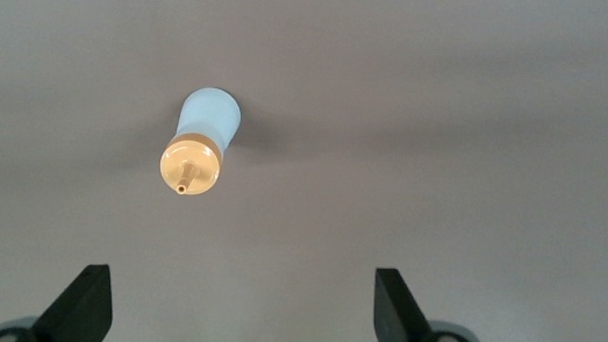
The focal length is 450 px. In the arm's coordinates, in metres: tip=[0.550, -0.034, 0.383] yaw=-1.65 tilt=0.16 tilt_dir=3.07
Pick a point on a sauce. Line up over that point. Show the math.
Sauce: pixel (204, 136)
Going straight down, the gripper lands at: (262, 76)
Offset right in the image ≈ -0.051 m
Offset up in the image ≈ -0.027 m
Image right, in the arm's axes = (cos(yaw), sin(yaw)) = (cos(-1.65), sin(-1.65)) = (-0.079, -0.997)
Image up, in the arm's axes = (-sin(yaw), cos(yaw)) = (0.997, -0.079)
Move = offset right · image right + offset up · image up = -0.051 · (-0.079, -0.997) + (-0.027) · (0.997, -0.079) = (-0.023, 0.053) m
Target = tip + move = (0.550, -0.034) + (-0.023, 0.053) = (0.527, 0.019) m
Distance to move = √((-0.023)² + 0.053²) = 0.058 m
Lined up before the move (within 0.02 m)? 0.058 ≥ 0.02, so no
